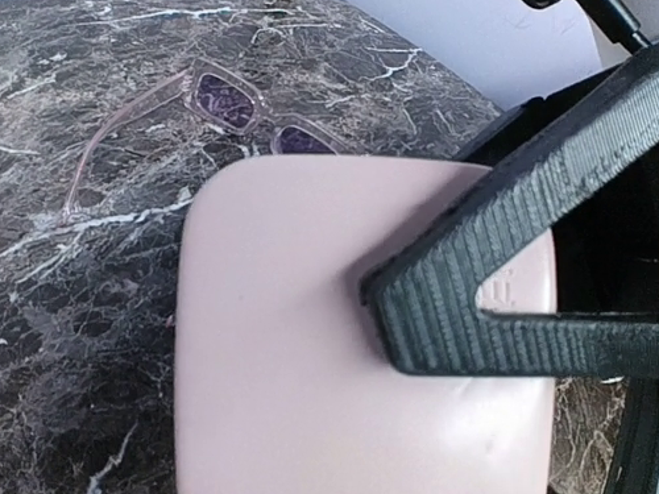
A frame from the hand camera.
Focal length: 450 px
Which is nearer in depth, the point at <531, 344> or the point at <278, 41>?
the point at <531, 344>

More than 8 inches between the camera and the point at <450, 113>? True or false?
true

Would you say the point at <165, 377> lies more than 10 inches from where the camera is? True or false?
false

